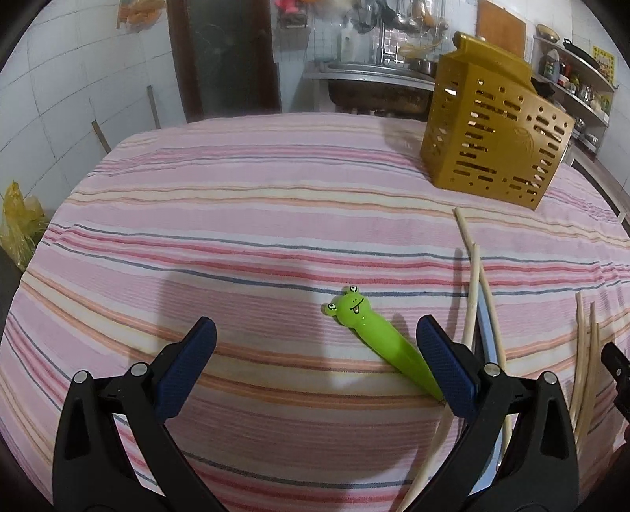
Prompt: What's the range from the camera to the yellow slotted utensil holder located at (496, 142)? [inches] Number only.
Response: 6.4

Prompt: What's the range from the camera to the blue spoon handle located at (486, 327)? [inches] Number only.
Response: 4.4

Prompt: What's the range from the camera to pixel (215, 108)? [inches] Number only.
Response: 51.0

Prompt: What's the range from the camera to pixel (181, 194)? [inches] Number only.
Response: 7.9

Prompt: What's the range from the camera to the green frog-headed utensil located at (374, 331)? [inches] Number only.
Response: 4.6

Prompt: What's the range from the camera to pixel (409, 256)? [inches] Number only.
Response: 6.1

